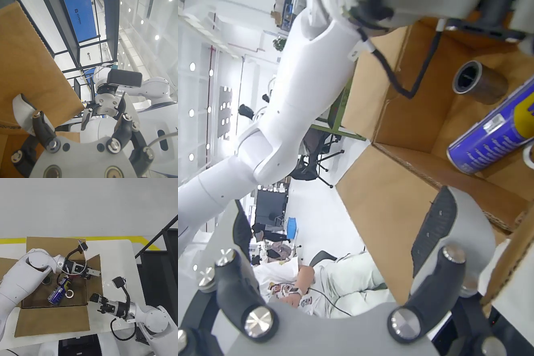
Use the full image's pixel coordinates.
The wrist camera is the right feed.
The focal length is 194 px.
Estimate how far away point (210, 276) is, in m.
0.075
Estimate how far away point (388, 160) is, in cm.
33.7
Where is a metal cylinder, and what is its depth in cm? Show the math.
Position in the image: (486, 84)
Opposite edges: (474, 99), (487, 67)
Size in the image = sqrt((487 - 474)**2 + (99 - 67)**2) = 35 px
Physical size ~ 4.8 cm
Depth = focal length * physical size / size in the image = 194 * 4.8 / 35 = 26.6 cm
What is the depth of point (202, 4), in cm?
445.0
